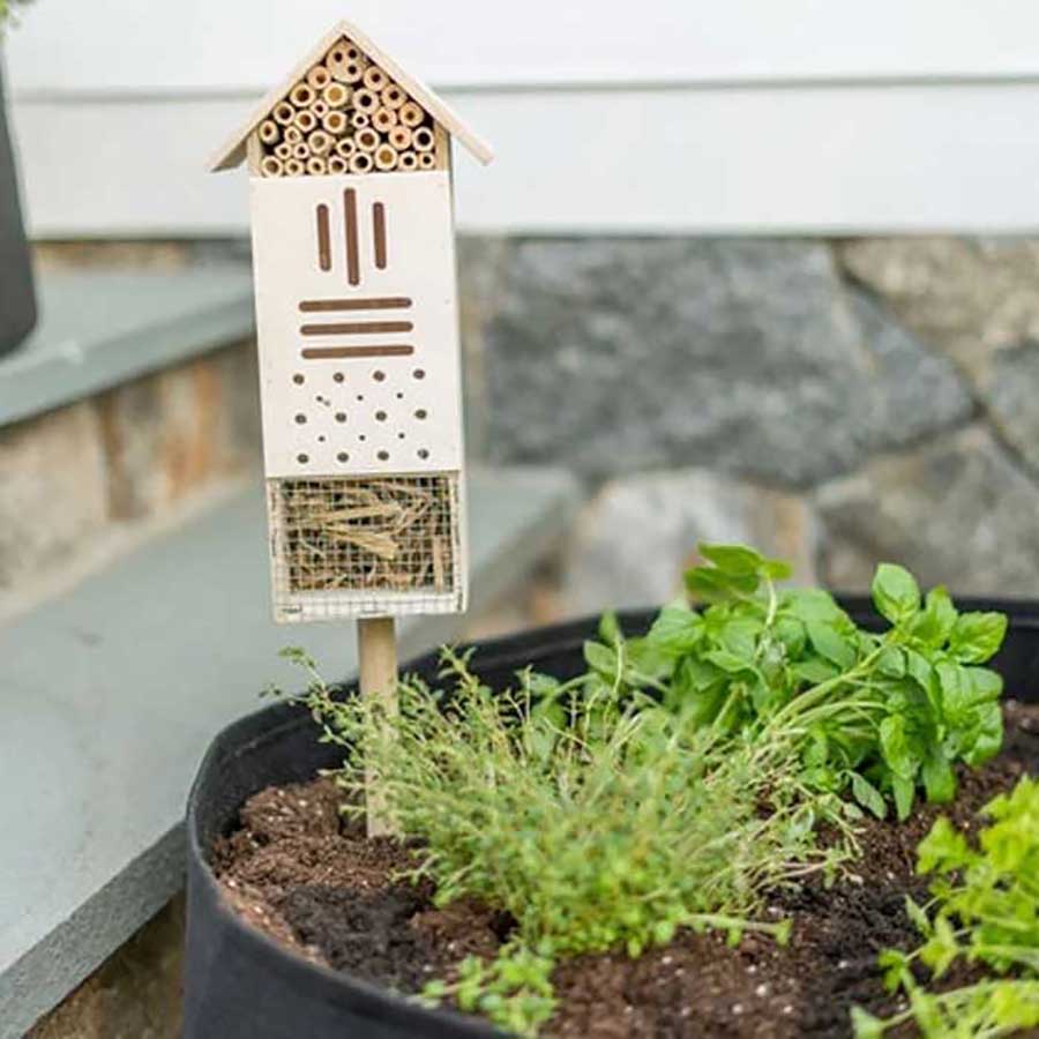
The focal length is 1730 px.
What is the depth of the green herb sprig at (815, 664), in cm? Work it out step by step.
Endpoints: (603, 626), (953, 791)
Real size ≈ 27.6 cm
Apparent size = √((953 - 603)² + (791 - 626)²) = 387 px
Depth = focal length · real size / apparent size = 1730 · 27.6 / 387 = 123.4 cm
